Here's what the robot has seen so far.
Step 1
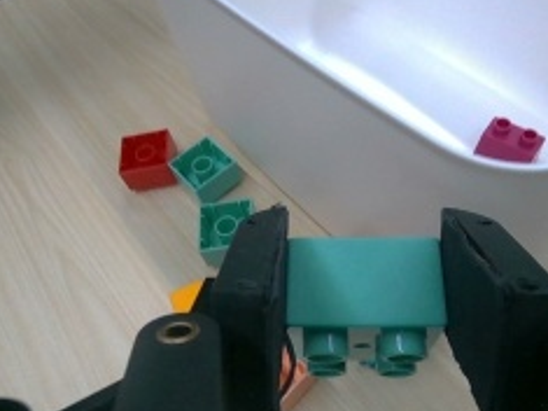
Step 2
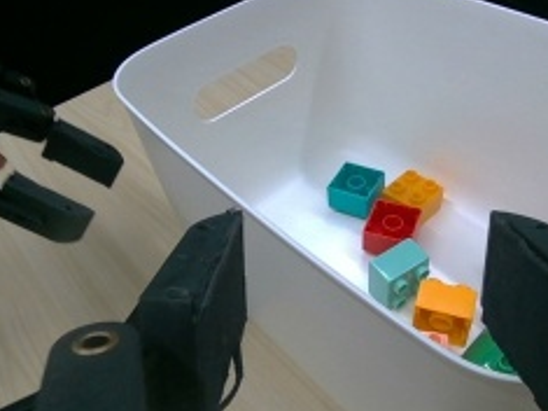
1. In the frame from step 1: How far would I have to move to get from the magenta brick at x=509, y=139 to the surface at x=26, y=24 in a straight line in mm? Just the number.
424
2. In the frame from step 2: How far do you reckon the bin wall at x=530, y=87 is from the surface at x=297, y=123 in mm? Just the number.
165
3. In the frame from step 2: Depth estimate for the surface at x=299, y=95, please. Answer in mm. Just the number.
366
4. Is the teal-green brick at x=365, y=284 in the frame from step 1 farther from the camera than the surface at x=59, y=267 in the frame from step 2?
No.
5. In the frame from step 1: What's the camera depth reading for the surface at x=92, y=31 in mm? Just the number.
456
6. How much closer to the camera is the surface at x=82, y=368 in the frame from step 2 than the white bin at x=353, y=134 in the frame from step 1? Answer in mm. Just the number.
116
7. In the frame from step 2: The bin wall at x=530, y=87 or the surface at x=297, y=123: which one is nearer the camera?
bin wall at x=530, y=87
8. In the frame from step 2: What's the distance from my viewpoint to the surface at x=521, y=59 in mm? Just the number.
263
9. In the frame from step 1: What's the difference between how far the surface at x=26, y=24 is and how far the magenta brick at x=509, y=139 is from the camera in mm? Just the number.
196
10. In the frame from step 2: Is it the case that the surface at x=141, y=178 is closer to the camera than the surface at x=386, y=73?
No.
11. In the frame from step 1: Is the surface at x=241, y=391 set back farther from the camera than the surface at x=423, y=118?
No.
